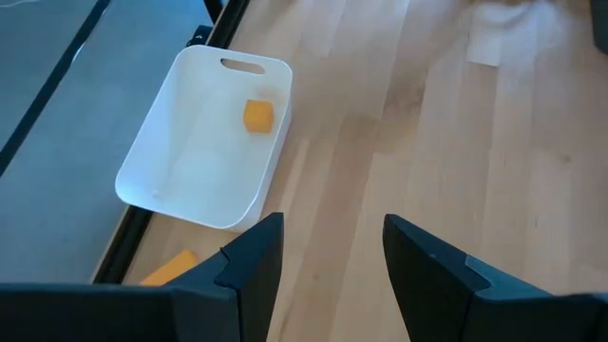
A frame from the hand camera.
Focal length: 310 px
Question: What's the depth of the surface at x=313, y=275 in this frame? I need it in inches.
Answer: Roughly 13.7 inches.

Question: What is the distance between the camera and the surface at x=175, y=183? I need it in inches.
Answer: Roughly 15.4 inches.

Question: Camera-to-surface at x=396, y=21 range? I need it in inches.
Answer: Roughly 18.5 inches.

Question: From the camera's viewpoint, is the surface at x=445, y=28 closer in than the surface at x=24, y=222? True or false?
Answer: True.

